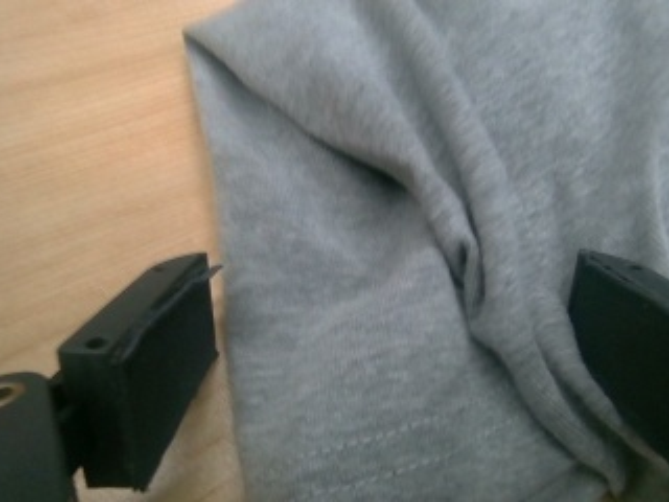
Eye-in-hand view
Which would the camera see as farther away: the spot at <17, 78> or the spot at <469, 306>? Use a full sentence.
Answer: Looking at the spot at <17, 78> and the spot at <469, 306>, the one further back is the spot at <17, 78>.
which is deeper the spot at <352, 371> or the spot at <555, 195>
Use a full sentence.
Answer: As for the spot at <352, 371> and the spot at <555, 195>, the farther away is the spot at <555, 195>.
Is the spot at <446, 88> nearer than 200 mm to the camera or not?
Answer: yes
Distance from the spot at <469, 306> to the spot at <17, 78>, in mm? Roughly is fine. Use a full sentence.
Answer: The real-world distance between the spot at <17, 78> and the spot at <469, 306> is approximately 145 mm.
